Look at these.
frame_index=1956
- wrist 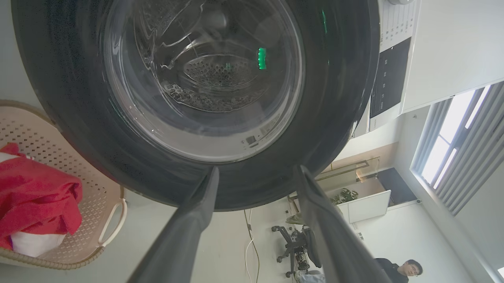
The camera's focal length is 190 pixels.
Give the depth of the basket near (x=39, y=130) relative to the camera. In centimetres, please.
Depth: 31.7 cm.
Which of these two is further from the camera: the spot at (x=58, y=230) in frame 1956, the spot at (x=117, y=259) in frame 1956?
The spot at (x=117, y=259) in frame 1956 is the farther one.
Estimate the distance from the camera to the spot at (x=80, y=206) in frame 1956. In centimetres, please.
Maybe 38.5 cm.
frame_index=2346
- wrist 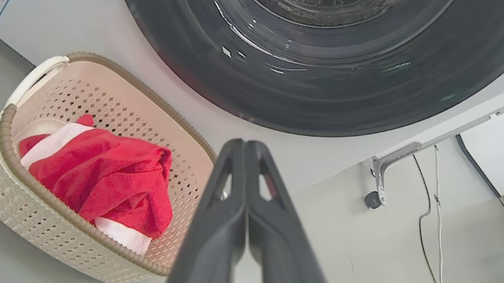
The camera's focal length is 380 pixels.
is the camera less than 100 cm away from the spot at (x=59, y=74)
yes
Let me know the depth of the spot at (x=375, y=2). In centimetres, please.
Roughly 43.4 cm.
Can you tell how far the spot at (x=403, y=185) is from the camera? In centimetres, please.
It's roughly 164.7 cm from the lens.
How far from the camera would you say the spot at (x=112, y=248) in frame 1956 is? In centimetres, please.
51.3 cm or so.
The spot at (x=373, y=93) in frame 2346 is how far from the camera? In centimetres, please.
About 43.8 cm from the camera.
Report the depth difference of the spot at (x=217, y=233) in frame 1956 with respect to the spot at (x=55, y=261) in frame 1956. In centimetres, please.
About 81.2 cm.
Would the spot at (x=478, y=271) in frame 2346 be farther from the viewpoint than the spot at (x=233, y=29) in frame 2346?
yes
